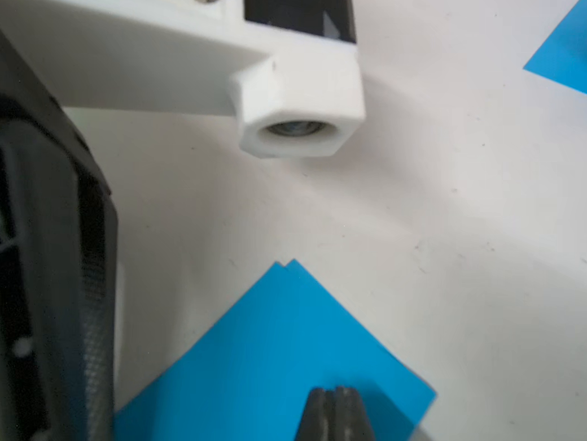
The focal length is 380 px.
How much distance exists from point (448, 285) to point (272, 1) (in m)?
0.10

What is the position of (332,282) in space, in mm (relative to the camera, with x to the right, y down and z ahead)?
(13, 18, 125)

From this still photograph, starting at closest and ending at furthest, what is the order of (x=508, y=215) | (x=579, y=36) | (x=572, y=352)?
(x=572, y=352)
(x=508, y=215)
(x=579, y=36)

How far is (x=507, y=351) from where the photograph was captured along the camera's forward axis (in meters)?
0.11

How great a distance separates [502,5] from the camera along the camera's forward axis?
0.23 metres

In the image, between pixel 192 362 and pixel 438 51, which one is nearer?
pixel 192 362

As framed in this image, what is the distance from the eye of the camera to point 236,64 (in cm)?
9.4

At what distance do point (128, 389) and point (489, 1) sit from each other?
0.902 ft

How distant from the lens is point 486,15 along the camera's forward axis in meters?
0.22

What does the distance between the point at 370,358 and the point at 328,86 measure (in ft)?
0.23

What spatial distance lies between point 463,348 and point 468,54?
0.505 ft

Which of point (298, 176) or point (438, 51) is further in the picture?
point (438, 51)

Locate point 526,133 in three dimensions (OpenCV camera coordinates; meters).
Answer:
(0.104, -0.036, 0.158)

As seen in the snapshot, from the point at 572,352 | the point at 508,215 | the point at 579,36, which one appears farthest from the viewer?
the point at 579,36

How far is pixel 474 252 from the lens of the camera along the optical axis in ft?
0.42

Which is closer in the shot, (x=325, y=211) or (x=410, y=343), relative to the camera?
(x=410, y=343)

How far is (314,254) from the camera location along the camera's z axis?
0.13m

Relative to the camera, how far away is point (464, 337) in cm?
11.2

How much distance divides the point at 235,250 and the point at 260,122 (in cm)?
5.3

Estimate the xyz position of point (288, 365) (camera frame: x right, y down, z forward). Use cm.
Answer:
(-0.1, 3.8, 11.2)

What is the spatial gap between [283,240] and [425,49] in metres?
0.14

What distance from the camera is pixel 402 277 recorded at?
0.408ft

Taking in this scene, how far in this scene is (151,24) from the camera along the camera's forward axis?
0.267 ft
